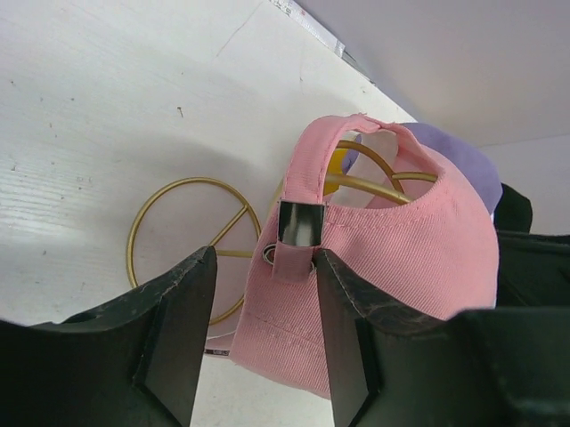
Prompt: Kindly provide the distance between point (111, 112) and point (548, 288). [centimeters]
Response: approx. 31.7 cm

Prompt: Estimate depth: point (125, 31). [centimeters]
Response: approx. 29.2 cm

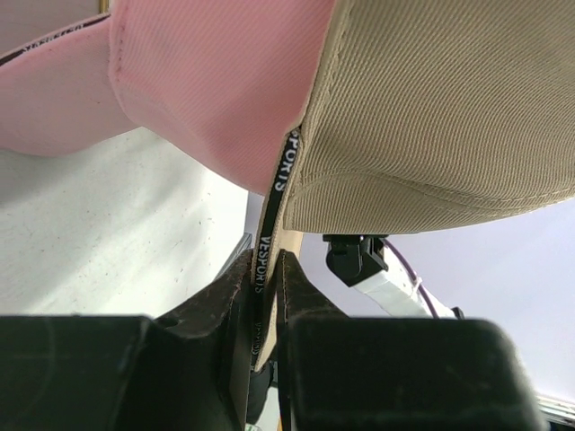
Prompt: Kindly provide the distance between point (220, 396) and point (149, 286). [centimeters]
Response: approx. 35.7 cm

Prompt: Estimate depth: point (473, 286). [centimeters]
Response: approx. 82.7 cm

